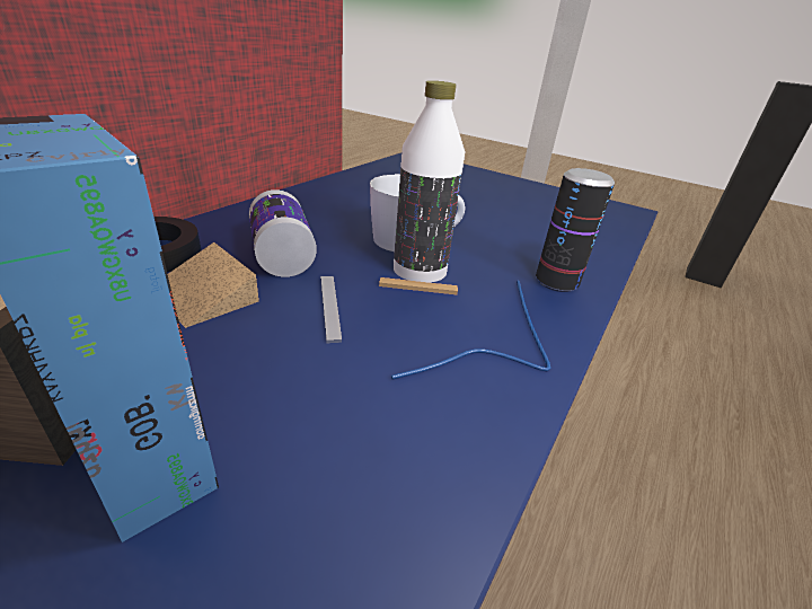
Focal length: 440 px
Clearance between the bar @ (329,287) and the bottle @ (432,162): 7.5 centimeters
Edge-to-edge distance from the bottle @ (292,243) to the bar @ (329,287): 1.8 centimeters
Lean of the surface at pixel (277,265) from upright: 0°
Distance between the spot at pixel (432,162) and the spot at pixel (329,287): 17.0 centimeters
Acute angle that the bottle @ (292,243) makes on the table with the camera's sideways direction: 70°
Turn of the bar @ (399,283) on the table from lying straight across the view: 4°
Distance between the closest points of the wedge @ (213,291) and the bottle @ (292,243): 2.1 centimeters
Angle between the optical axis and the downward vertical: 57°
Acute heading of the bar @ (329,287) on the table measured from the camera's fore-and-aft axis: 15°
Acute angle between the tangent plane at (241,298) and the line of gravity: 0°
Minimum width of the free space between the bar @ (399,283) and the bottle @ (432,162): 0.7 centimeters
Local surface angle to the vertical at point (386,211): 5°
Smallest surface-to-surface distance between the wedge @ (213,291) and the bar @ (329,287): 6.5 centimeters
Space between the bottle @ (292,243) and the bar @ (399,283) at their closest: 7.8 centimeters
